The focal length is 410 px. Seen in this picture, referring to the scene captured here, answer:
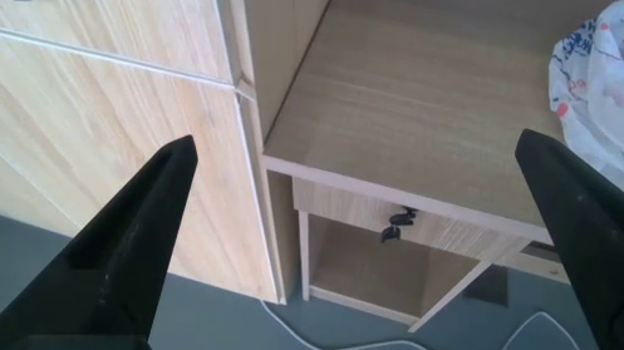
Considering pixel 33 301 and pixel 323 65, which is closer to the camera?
pixel 33 301

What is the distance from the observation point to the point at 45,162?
61.4cm

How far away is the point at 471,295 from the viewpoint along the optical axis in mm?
1070

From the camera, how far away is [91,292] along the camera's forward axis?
0.254 ft

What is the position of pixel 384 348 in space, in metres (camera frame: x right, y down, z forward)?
(0.181, 0.421, 0.997)

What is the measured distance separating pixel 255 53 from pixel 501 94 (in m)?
0.321

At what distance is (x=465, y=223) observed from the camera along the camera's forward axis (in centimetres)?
47.7

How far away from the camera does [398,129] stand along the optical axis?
1.542ft

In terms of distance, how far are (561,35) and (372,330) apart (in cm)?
76.2

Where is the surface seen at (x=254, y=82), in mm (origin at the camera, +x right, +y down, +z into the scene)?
(-50, -83, 372)

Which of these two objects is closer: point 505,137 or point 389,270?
point 505,137

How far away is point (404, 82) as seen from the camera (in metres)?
0.508

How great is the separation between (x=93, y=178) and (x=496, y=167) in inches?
21.87

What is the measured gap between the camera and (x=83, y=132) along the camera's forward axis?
501 millimetres

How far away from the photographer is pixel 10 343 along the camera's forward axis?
0.069 m

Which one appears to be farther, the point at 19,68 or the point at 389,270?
the point at 389,270

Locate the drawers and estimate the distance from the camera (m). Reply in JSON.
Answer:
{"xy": [68, 39], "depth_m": 0.365}

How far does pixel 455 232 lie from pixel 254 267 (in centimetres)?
40.2
